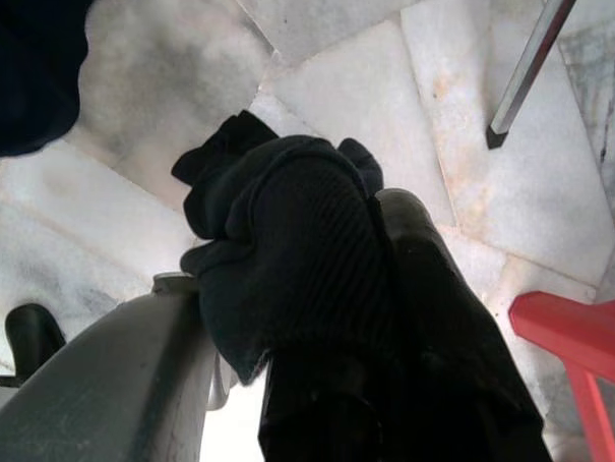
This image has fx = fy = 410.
In the real scene, point (277, 7) and point (371, 59) are separated by 15.8 cm, point to point.
Measured from the camera, point (99, 13) is 57.7 cm away.
In terms of distance to the camera, between point (277, 7) and point (532, 440) the larger belongs to point (277, 7).
Point (371, 59) lies at roughly 61.6 cm from the camera.
The estimated depth of point (445, 184) from the camera is 64.1 cm.
Point (212, 151) has a depth from the camera of 58.1 cm.
The distance from the camera to point (151, 110) is 59.0 cm.
